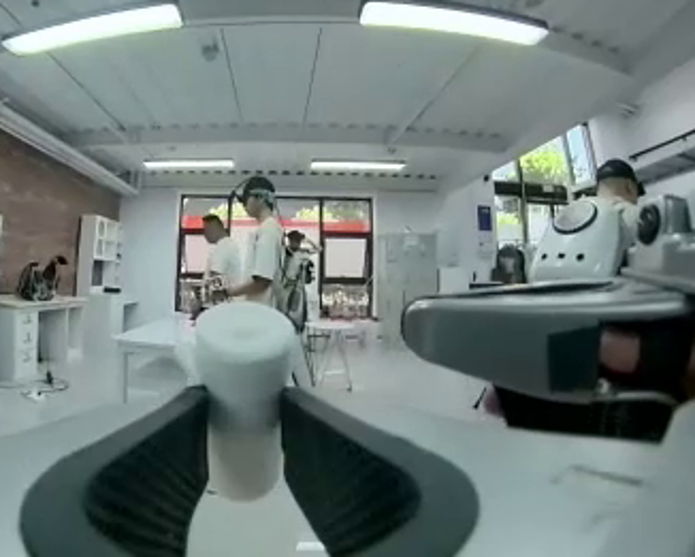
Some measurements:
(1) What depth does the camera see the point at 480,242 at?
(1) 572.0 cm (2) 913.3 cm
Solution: (1)
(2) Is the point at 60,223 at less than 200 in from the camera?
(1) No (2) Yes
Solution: (2)
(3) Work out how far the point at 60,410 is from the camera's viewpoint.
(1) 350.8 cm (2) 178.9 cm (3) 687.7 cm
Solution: (2)
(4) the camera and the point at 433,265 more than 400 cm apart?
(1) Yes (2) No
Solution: (1)
